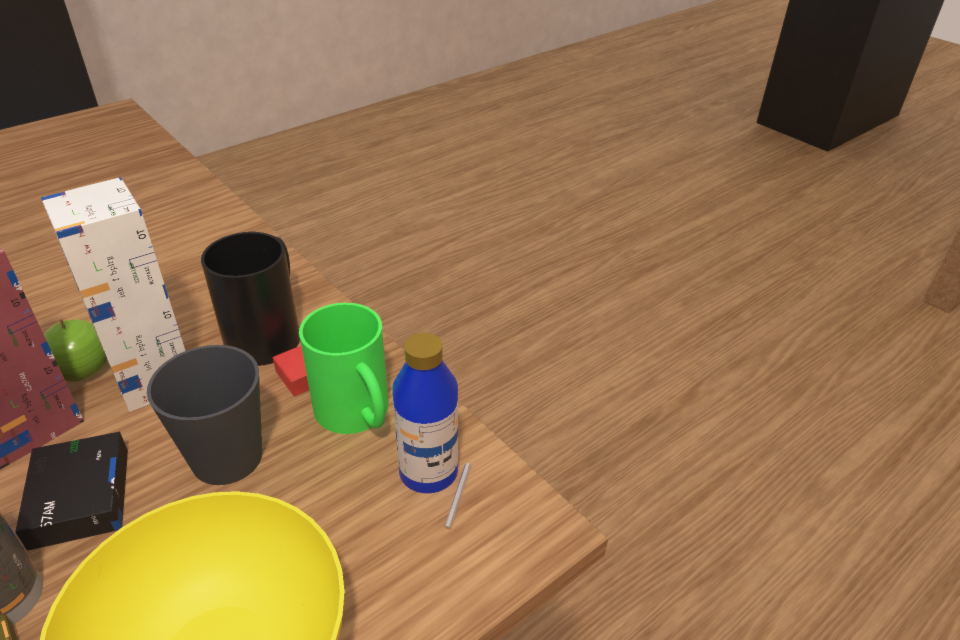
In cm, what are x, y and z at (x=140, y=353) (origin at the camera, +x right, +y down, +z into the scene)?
(-31.8, 3.1, 69.6)

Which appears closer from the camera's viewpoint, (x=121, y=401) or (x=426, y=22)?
(x=121, y=401)

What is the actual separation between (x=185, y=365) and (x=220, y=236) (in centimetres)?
35.9

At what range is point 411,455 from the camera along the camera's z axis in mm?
628

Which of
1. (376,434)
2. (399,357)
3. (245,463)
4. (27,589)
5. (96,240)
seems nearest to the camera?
(27,589)

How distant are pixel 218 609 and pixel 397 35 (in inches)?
117.38

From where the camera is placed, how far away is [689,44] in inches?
154.28

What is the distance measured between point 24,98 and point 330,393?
4.716ft

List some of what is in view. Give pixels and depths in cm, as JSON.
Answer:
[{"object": "cup", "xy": [205, 392], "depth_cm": 67.4}]

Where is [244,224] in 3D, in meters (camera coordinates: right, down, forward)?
(-0.314, -0.127, 0.991)

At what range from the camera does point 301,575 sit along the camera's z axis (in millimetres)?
564

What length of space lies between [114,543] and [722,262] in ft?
6.99

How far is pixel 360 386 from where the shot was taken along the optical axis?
675 millimetres

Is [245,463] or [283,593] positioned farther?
[245,463]

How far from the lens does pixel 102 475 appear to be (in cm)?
63.2

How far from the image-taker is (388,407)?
736mm

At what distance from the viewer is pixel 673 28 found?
4.11 metres

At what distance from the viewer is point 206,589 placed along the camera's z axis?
0.57 m
